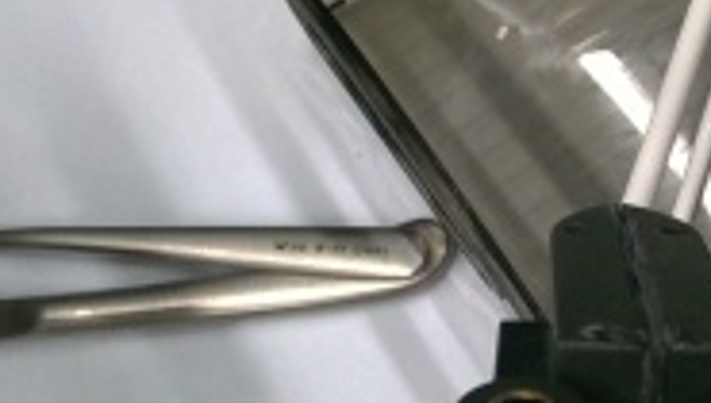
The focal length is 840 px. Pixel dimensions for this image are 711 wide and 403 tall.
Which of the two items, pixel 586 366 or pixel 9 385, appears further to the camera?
pixel 9 385

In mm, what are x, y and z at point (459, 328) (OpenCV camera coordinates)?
(25, 30, 200)

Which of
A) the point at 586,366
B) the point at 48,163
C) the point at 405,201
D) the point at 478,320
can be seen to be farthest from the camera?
the point at 48,163

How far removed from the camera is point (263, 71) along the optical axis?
25.5 centimetres

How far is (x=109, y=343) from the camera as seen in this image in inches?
9.19

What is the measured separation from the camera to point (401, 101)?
23.3 cm

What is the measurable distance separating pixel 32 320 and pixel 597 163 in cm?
15.4

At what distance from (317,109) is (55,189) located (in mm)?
79

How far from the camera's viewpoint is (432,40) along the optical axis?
23.9 cm

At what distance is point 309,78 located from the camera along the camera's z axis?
24.8 cm

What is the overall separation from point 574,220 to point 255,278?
0.117 metres

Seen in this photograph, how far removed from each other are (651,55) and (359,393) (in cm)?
11.5

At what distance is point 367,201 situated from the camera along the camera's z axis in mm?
225

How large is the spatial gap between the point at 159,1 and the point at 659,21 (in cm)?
15.6

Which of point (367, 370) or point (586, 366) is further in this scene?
point (367, 370)

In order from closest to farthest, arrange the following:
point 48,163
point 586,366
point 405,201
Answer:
point 586,366, point 405,201, point 48,163

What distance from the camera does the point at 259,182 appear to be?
0.783 ft

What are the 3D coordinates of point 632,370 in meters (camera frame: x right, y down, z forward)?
(0.026, 0.016, 0.076)

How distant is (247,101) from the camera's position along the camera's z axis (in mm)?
252

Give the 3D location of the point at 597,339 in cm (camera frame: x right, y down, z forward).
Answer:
(2.3, 1.3, 7.7)

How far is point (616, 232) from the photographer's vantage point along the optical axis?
11.2cm

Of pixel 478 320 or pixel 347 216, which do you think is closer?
pixel 478 320

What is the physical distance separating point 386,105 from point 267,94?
0.355ft
